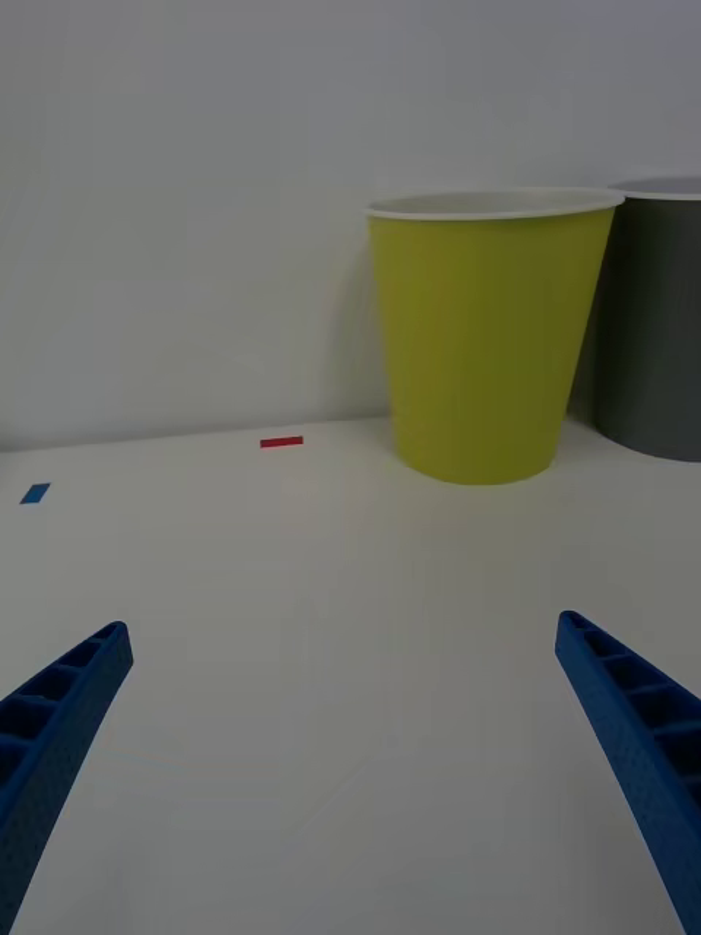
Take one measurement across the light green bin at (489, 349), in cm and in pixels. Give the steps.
True size ~ 27.8 cm
Opposite edges: (495, 193), (495, 484)
Size in pixels = 484 - 193 = 291 px
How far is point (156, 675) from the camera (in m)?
0.335
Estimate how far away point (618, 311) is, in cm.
52.1
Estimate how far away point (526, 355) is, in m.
0.445
